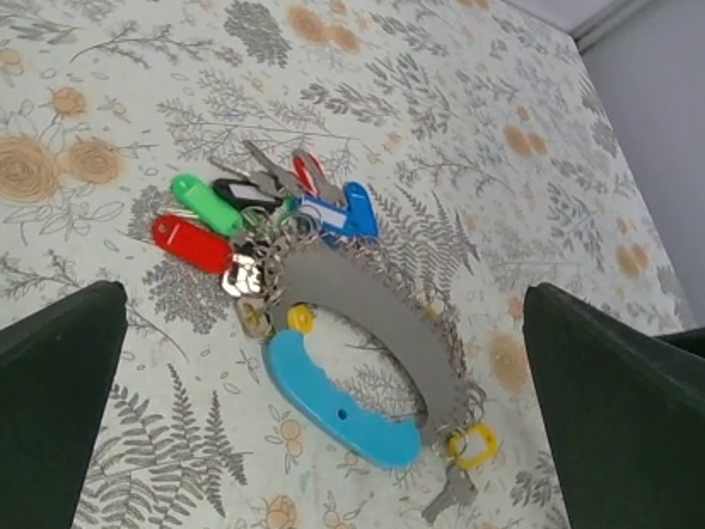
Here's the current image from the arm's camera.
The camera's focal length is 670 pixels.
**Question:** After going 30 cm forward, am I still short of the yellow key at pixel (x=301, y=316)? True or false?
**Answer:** false

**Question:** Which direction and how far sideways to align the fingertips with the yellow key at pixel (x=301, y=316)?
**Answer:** 0.7 in left to line up with the yellow key at pixel (x=301, y=316).

